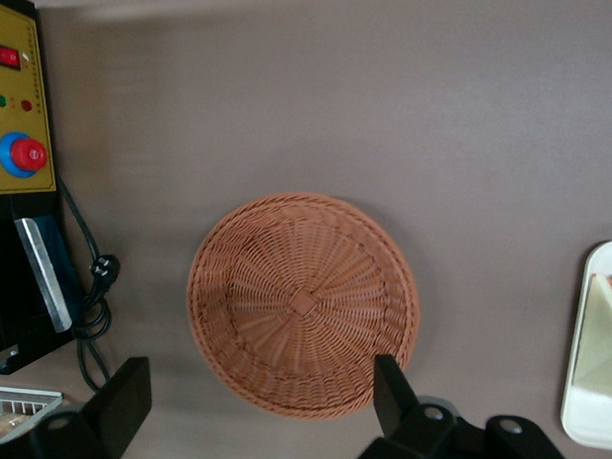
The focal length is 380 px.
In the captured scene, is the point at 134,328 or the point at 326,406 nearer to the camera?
the point at 326,406

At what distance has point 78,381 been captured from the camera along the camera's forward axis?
0.622 m

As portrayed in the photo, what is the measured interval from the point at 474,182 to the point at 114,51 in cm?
50.7

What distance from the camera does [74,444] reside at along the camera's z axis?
0.303 ft

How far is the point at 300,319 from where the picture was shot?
0.520m

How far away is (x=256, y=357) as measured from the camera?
0.538 m

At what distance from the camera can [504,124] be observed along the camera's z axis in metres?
0.449

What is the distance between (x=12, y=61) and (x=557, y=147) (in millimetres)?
677

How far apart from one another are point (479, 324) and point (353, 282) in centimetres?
17.1

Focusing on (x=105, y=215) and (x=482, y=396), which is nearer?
(x=482, y=396)

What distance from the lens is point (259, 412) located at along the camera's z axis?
568 millimetres

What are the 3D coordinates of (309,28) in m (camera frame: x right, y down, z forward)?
(0.005, -0.249, 0.475)

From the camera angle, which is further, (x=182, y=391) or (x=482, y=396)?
(x=182, y=391)

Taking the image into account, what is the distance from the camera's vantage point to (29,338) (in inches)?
20.17

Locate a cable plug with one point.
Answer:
(105, 270)

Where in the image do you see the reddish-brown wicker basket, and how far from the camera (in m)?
(303, 304), 0.516 m

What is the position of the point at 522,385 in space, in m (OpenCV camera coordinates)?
(0.282, 0.203, 0.491)

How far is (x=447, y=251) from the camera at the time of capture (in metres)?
0.483

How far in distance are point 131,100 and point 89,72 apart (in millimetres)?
73
